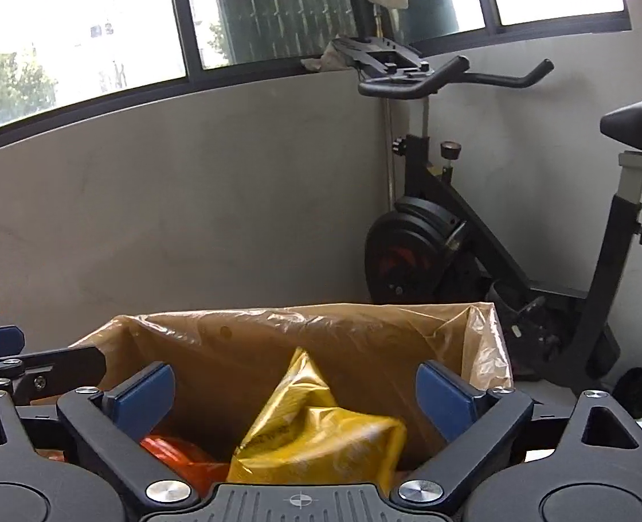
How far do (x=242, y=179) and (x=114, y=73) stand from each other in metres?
0.55

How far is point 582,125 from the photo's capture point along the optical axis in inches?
36.87

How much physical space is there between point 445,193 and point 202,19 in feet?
3.29

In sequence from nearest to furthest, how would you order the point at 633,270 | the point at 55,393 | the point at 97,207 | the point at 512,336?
the point at 55,393 → the point at 512,336 → the point at 633,270 → the point at 97,207

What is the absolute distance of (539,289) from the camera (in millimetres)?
896

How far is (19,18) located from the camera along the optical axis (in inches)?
37.34

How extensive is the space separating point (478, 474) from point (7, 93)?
1.45 metres

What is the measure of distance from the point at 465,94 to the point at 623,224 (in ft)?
2.35

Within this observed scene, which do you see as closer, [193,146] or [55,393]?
[55,393]

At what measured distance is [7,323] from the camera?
967 millimetres

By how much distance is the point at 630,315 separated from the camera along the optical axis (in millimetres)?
921

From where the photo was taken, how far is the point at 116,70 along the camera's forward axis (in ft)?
3.81

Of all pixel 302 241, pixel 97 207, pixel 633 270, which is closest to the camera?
pixel 633 270

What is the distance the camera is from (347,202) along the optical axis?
4.883 feet

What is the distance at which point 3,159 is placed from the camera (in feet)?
2.93

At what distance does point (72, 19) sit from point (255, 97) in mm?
673

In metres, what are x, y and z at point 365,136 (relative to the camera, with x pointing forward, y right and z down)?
(1.484, 0.162, -0.441)

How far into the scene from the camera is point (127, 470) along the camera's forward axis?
60 mm

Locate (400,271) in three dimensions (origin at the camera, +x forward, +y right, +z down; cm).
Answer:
(129.1, 23.9, 3.0)

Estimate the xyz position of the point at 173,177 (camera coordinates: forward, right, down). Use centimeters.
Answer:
(116.6, -41.7, -23.9)

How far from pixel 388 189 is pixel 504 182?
1.525 feet

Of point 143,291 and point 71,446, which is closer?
point 71,446
